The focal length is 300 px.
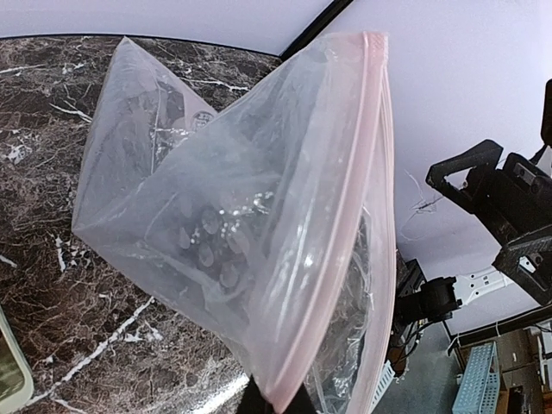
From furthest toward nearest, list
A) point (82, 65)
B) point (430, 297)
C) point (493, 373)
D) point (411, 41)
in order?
point (493, 373) → point (411, 41) → point (430, 297) → point (82, 65)

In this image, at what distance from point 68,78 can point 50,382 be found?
16.15 inches

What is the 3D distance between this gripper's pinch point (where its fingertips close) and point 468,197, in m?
0.218

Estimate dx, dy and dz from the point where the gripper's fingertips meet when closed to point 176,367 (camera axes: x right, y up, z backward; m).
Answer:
(-0.106, -0.125, -0.197)

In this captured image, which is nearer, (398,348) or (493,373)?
(398,348)

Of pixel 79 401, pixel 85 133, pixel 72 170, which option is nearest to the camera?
pixel 79 401

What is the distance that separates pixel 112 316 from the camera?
0.274 m

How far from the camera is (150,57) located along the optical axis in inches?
18.41

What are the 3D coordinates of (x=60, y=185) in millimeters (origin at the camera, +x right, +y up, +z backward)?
(-249, 27, -294)

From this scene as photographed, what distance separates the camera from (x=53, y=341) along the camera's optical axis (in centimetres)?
22.1

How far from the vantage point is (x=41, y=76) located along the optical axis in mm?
322

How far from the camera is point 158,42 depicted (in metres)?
0.511

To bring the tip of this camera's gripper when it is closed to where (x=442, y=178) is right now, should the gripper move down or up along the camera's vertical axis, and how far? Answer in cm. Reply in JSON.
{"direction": "up", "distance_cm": 7.7}

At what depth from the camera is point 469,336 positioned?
67.2cm

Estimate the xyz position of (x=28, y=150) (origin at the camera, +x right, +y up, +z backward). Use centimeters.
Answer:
(-29.8, 7.2, -28.0)

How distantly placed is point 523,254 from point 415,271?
68.1 centimetres

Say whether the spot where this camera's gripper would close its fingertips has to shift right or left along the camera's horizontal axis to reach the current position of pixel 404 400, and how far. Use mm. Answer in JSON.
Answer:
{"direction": "right", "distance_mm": 278}

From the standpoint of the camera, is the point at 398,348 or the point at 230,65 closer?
the point at 398,348

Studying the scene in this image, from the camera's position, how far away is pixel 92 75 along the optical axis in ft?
1.256

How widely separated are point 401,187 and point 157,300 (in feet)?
2.206

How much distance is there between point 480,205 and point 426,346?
0.563m

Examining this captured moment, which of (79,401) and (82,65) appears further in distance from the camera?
(82,65)

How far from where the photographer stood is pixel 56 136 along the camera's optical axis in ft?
1.020

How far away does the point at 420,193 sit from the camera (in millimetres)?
715

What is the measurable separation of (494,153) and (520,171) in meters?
0.030

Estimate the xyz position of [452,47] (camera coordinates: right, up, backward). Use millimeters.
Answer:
(454, 398, -557)

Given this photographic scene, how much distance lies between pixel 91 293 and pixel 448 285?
587 mm
